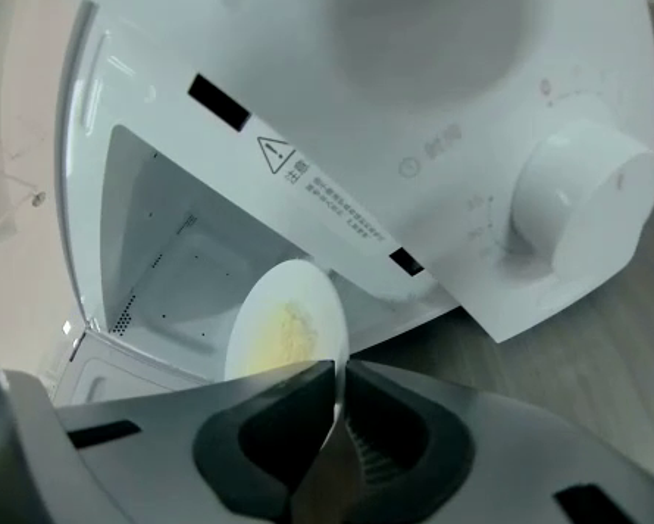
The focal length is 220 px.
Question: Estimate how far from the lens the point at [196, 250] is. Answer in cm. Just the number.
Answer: 39.3

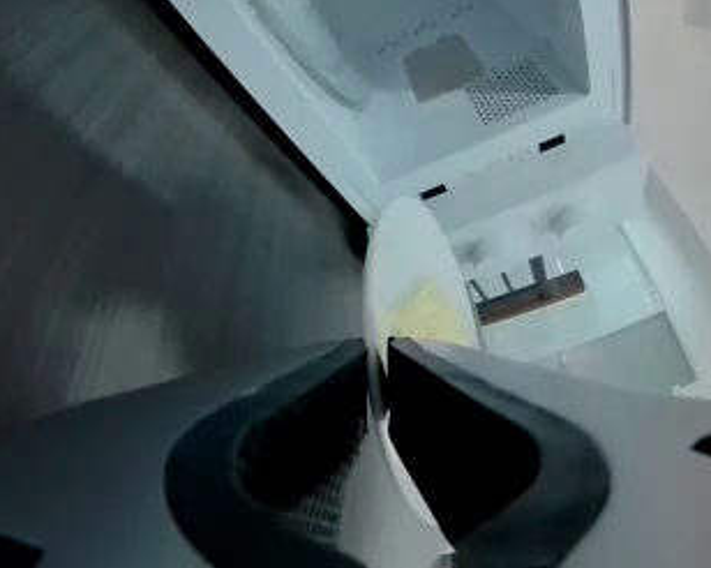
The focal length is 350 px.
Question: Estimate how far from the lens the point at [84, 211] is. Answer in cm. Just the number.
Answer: 11.1

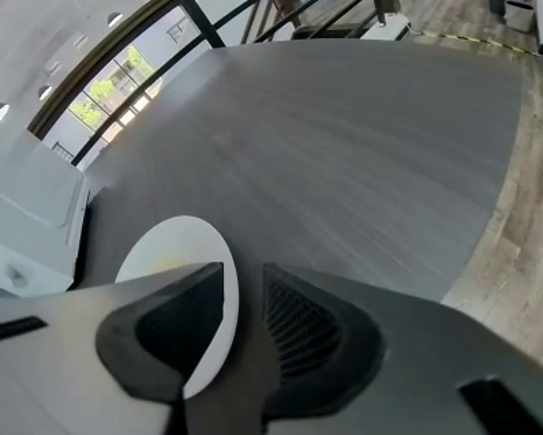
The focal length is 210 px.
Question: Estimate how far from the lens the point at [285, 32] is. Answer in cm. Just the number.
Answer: 201.2

